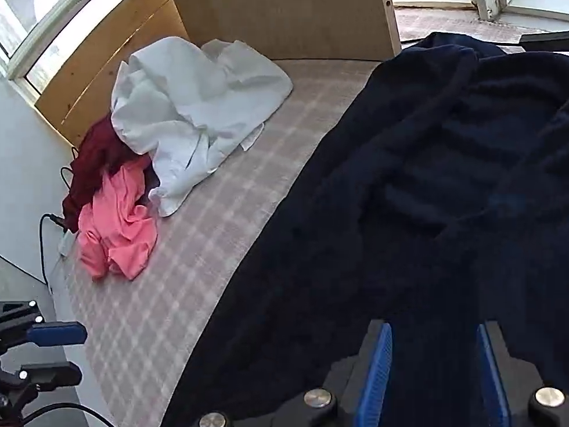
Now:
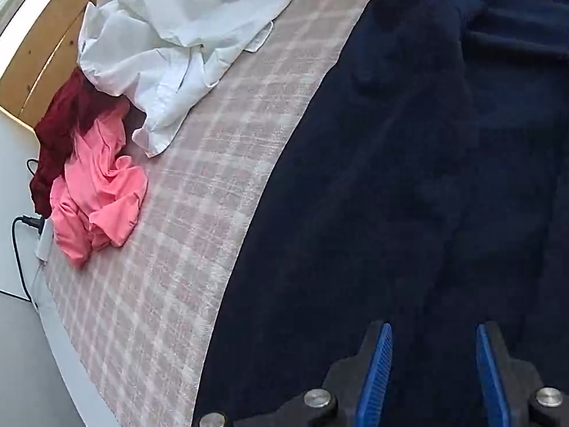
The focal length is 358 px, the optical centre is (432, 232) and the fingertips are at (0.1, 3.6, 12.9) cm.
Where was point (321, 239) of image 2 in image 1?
[250, 337]
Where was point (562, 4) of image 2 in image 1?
[469, 162]
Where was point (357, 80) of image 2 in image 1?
[293, 218]
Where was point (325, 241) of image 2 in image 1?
[252, 340]
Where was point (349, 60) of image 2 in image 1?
[297, 198]
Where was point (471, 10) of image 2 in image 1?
[382, 169]
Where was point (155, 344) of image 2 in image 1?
[146, 364]
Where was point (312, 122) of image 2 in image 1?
[263, 241]
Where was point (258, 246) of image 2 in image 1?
[220, 325]
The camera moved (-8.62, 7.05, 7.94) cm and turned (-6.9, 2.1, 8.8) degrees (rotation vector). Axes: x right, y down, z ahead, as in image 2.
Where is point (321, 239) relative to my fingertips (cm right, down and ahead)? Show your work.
Match in image 1: (250, 337)
Lens distortion: too large to triangulate
Estimated depth ~ 18.6 cm
Right of the camera = (x - centre x) * depth / focal length = (321 - 432) * 18.6 / 358 = -5.8 cm
Down from the camera = (y - centre y) * depth / focal length = (239 - 232) * 18.6 / 358 = 0.4 cm
From the fingertips = (right, down, depth) - fingertips = (-5.8, 0.4, 18.6) - (0.1, 3.6, 12.9) = (-5.9, -3.2, 5.7) cm
Between the fingers? no
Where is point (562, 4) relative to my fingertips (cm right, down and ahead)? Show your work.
Match in image 1: (469, 162)
Lens distortion: too large to triangulate
Estimated depth ~ 20.9 cm
Right of the camera ~ 9.5 cm
Down from the camera ~ -16.5 cm
From the fingertips = (right, down, depth) - fingertips = (9.5, -16.5, 20.9) - (0.1, 3.6, 12.9) = (9.4, -20.1, 8.0) cm
Between the fingers? no
